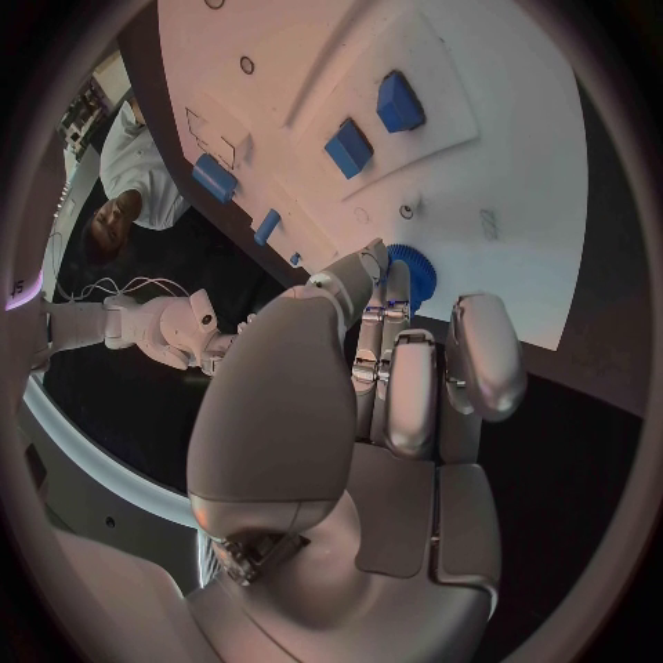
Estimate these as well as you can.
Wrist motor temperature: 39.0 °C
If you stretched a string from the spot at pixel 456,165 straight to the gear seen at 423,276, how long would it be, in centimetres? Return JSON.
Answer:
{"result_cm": 8.5}
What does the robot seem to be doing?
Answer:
The robot seems to be grasping a blue toothed part on a white work surface.
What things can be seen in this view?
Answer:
A metallic robot hand, another robot arm, several blue parts, a white surface, some cables and a person are in view.
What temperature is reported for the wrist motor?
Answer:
39.0 °C
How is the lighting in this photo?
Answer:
Rather dim, with dark edges.
